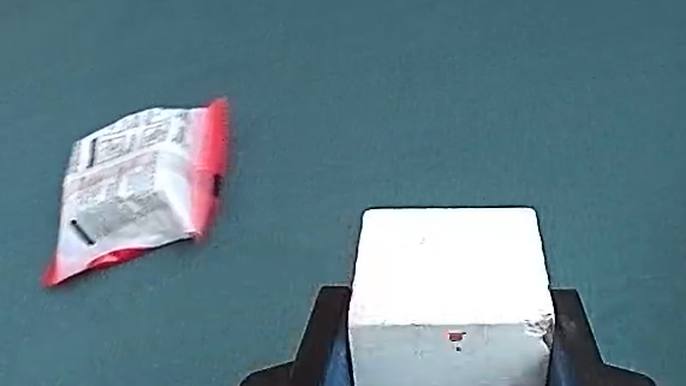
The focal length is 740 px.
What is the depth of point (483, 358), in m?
0.104
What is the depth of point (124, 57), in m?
0.337
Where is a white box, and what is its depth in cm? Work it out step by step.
Pixel: (452, 318)
Endpoints: (349, 327), (552, 327)
Size in the image = 552 − 349 = 203 px
True size ≈ 2.9 cm
Distance = focal length × true size ÷ size in the image = 740 × 2.9 ÷ 203 = 10.6 cm
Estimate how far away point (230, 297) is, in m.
0.219
